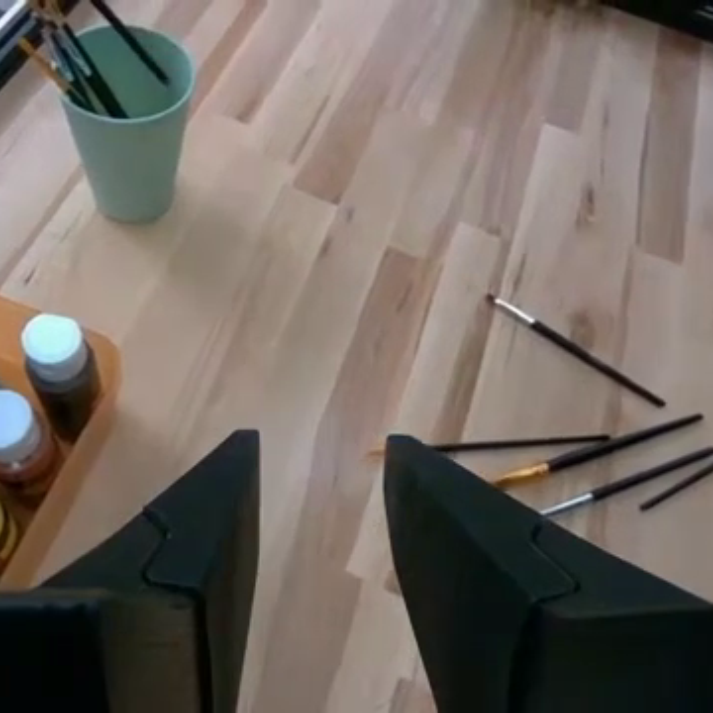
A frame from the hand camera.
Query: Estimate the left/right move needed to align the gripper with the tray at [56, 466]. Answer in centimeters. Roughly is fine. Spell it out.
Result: twelve centimetres to the left
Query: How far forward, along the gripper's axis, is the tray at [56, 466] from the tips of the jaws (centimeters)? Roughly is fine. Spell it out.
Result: nineteen centimetres
